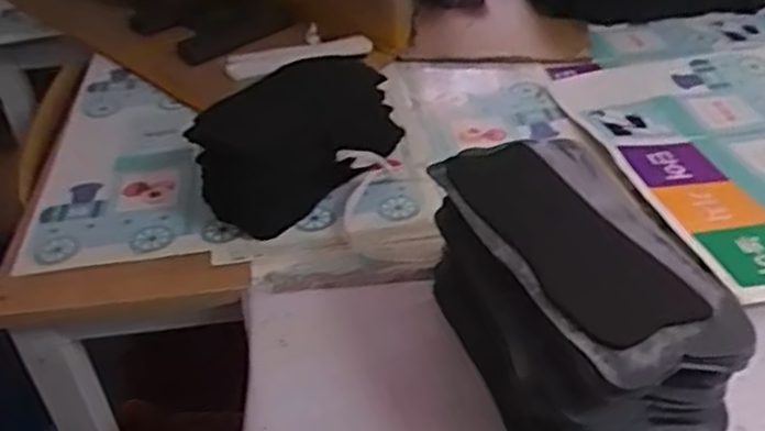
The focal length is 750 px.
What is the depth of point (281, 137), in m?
0.673
